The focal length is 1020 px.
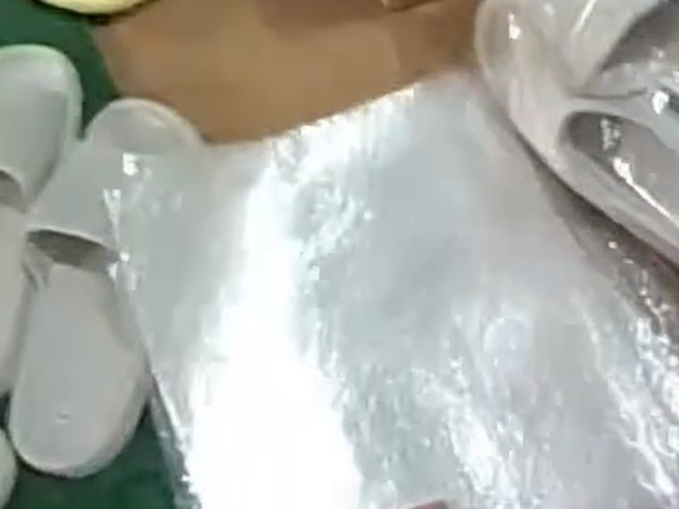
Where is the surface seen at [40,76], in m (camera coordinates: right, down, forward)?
(-0.217, -0.135, 0.817)

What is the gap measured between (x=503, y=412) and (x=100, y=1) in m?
0.458

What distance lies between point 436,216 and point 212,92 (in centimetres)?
22.3

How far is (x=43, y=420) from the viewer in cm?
75.7

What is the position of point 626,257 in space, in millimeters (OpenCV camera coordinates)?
(215, 3, 742)

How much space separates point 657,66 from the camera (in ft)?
1.978

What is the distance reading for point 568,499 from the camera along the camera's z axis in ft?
2.238

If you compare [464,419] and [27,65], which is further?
[27,65]

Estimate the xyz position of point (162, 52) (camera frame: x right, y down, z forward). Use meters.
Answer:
(-0.139, -0.166, 0.867)

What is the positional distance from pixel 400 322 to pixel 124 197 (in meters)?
0.207

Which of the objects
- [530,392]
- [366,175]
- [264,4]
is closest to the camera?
[530,392]

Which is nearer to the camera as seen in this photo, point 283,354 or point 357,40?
point 283,354

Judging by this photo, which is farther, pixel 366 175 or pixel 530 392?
pixel 366 175

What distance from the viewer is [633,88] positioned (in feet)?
2.031

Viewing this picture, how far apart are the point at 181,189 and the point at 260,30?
183 millimetres

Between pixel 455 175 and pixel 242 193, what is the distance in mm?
157

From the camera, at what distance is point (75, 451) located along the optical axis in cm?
75.6

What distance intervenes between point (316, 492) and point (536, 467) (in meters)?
0.149

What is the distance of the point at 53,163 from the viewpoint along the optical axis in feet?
2.585

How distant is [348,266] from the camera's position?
757 mm

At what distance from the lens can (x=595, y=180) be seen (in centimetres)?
68.4

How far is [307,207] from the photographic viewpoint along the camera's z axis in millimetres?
771

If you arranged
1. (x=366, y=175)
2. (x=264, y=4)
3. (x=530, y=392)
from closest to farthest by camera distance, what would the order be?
(x=530, y=392) → (x=366, y=175) → (x=264, y=4)
